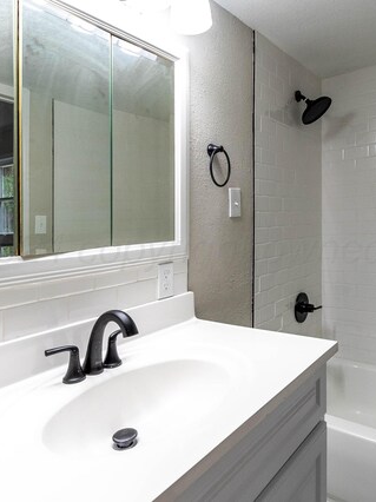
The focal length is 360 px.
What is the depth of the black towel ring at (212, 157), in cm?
153.0
